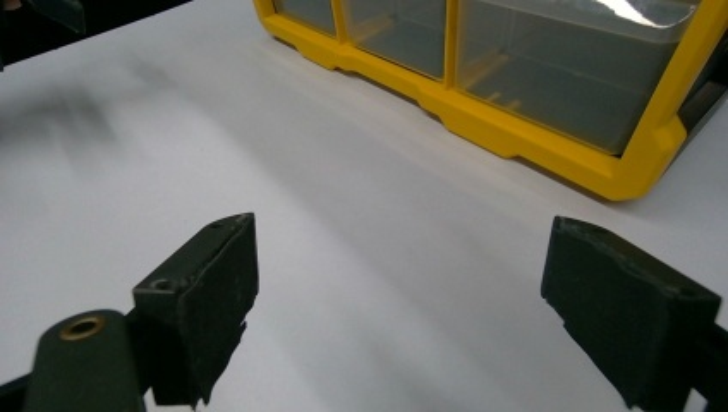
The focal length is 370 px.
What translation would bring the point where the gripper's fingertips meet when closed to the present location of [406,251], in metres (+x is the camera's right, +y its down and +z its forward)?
(0.015, 0.016, 0.093)

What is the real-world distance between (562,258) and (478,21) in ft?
0.581

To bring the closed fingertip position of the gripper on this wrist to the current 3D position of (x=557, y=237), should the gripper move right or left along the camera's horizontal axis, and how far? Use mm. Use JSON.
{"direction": "right", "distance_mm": 39}

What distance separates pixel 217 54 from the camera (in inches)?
16.06

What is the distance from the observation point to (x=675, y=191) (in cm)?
20.9

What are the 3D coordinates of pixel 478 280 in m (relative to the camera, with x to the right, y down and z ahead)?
(0.058, 0.037, 0.188)

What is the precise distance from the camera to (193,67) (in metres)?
0.394

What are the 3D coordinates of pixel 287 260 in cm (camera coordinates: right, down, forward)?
(-4.3, 3.0, 21.2)

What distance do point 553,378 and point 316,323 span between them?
0.353 ft

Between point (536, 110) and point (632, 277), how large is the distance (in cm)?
17.4

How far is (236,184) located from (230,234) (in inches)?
7.38

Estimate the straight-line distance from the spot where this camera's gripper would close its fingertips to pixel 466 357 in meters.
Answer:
0.086

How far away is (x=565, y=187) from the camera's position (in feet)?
0.722

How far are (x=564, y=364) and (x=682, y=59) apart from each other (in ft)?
0.440

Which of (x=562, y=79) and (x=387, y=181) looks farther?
(x=387, y=181)

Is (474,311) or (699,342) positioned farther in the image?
(474,311)

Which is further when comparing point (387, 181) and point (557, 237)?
point (387, 181)

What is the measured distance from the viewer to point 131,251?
0.762 feet

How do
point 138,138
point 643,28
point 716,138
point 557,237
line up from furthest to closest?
point 138,138 → point 716,138 → point 643,28 → point 557,237

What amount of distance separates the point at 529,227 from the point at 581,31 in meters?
0.100

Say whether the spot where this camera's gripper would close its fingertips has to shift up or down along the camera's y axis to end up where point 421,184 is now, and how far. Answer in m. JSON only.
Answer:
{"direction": "up", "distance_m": 0.023}

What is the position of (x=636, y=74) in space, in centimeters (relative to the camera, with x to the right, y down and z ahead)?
(12.4, -6.0, 16.7)

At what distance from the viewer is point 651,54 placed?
157 mm

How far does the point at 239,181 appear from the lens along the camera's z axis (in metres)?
0.263

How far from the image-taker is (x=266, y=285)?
203mm

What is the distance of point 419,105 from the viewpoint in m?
0.295

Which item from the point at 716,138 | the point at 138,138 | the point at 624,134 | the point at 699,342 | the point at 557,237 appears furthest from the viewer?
the point at 138,138
